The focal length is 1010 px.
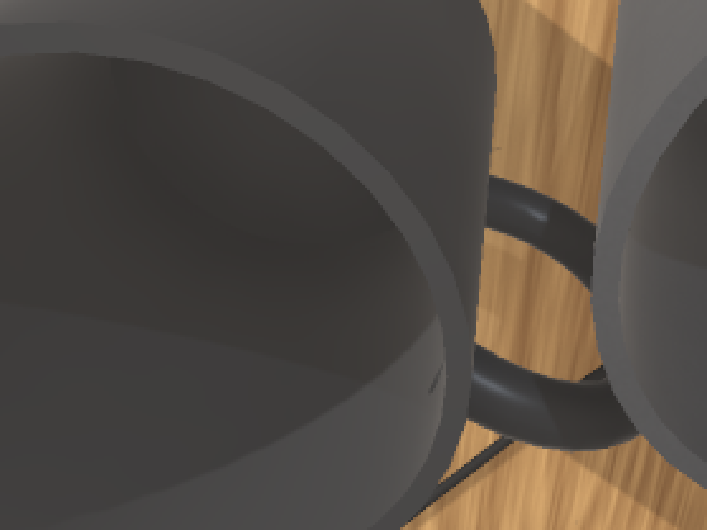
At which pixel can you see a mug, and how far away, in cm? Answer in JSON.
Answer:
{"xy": [181, 247], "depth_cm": 21.0}

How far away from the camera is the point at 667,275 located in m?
0.141

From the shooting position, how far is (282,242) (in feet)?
0.738

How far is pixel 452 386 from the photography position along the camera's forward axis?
0.118m

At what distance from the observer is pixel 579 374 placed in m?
0.235

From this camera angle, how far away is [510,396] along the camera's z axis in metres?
0.135

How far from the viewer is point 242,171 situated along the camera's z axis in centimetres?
21.8
